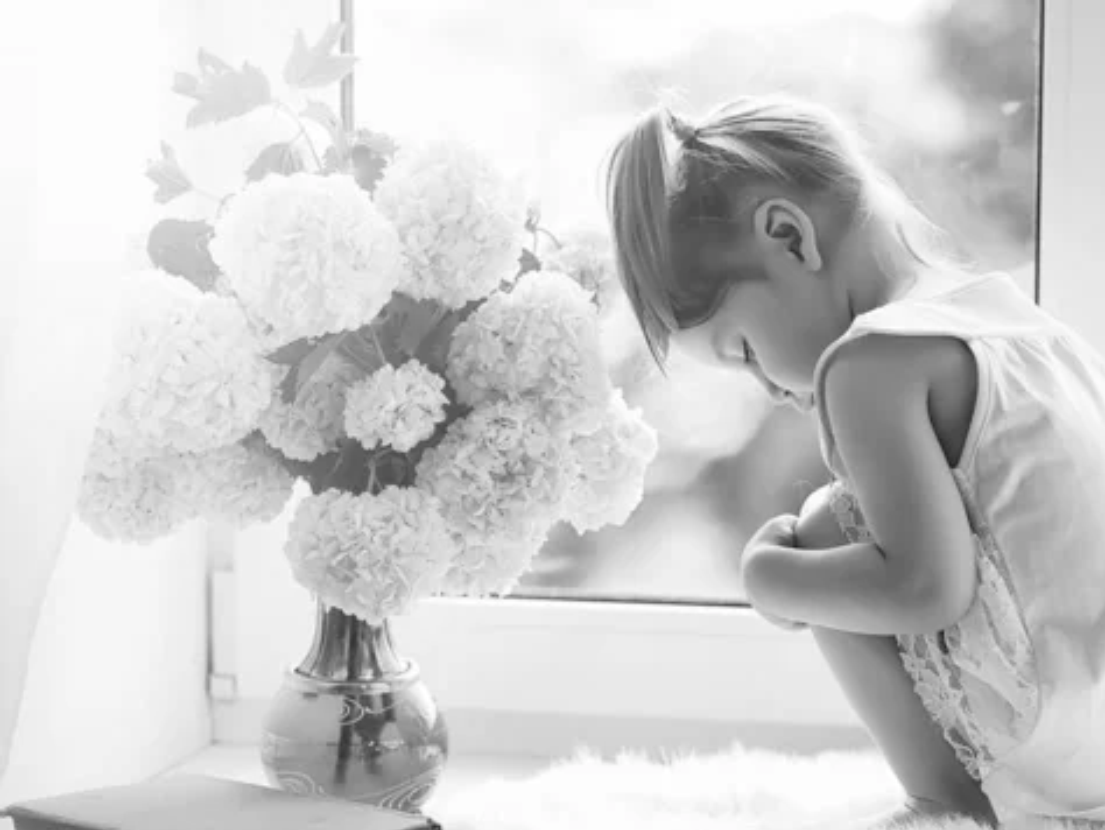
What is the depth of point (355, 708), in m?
2.097
